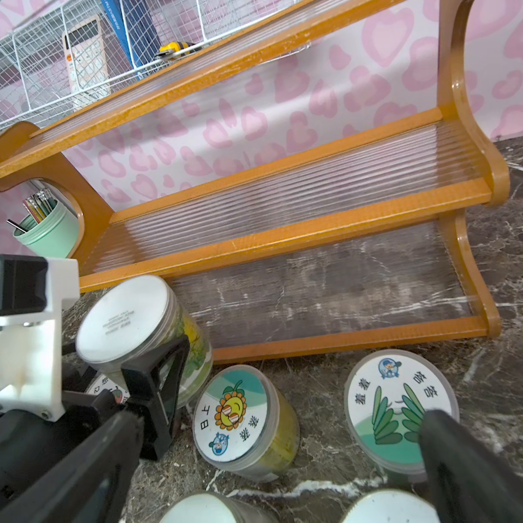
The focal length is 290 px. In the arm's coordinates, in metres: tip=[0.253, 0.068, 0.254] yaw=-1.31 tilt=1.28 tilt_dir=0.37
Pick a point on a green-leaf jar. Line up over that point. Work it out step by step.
Green-leaf jar: pixel (399, 397)
Going straight down, the gripper lands at: (354, 509)
Offset right in the image ≈ 0.046 m
Offset up in the image ≈ 0.065 m
Image right, in the arm's axes = (cos(yaw), sin(yaw)) = (cos(-1.31), sin(-1.31)) = (0.258, -0.966)
Image up, in the arm's axes = (-sin(yaw), cos(yaw)) = (0.966, 0.258)
Move = offset right * image right + offset up * image up = 0.046 * (0.258, -0.966) + 0.065 * (0.966, 0.258) = (0.075, -0.028) m
Goal = tip + move = (0.253, 0.068) + (0.075, -0.028) = (0.328, 0.040) m
Distance to move = sqrt(0.075^2 + (-0.028)^2) = 0.080 m
Lined up to begin with (within 0.02 m)? 0.080 >= 0.02, so no
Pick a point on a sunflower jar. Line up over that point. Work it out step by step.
Sunflower jar: pixel (231, 423)
Going straight down, the gripper lands at: (354, 509)
Offset right in the image ≈ -0.104 m
Offset up in the image ≈ 0.064 m
Image right, in the arm's axes = (cos(yaw), sin(yaw)) = (cos(-1.31), sin(-1.31)) = (0.258, -0.966)
Image up, in the arm's axes = (-sin(yaw), cos(yaw)) = (0.966, 0.258)
Move = offset right * image right + offset up * image up = -0.104 * (0.258, -0.966) + 0.064 * (0.966, 0.258) = (0.035, 0.117) m
Goal = tip + move = (0.253, 0.068) + (0.035, 0.117) = (0.288, 0.185) m
Distance to move = sqrt(0.035^2 + 0.117^2) = 0.122 m
Lined up to begin with (within 0.02 m)? 0.122 >= 0.02, so no
